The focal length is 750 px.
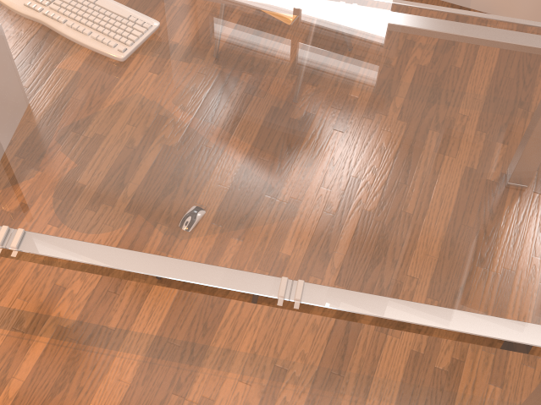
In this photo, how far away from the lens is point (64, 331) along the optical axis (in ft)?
8.11

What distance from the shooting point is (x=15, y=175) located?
6.24ft

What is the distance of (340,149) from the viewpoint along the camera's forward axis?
1977 mm

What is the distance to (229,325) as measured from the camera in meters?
2.50

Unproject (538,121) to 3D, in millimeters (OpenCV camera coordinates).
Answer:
(738, -224, 2053)

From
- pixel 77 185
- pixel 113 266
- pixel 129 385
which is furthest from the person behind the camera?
pixel 129 385

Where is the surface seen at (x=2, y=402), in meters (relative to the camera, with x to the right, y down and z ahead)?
(-0.82, 0.62, 2.33)

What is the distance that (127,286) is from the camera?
8.44ft

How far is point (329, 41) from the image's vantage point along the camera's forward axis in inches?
86.9

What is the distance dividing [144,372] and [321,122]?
1.00 m

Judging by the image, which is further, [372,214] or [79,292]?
[79,292]

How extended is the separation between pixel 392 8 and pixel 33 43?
3.50 ft

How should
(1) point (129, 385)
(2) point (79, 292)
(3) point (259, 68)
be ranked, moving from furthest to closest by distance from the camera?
(2) point (79, 292), (1) point (129, 385), (3) point (259, 68)

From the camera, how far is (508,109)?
207cm

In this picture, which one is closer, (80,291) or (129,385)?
(129,385)

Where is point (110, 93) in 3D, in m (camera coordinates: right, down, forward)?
(-0.44, -0.30, 2.06)

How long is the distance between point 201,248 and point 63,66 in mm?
716

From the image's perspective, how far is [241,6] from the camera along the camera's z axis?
89.6 inches

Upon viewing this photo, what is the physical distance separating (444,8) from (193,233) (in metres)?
1.10

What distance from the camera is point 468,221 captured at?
186 cm

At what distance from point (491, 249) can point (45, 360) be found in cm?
145

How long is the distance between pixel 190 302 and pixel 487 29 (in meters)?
1.30

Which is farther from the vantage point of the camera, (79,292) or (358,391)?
(79,292)
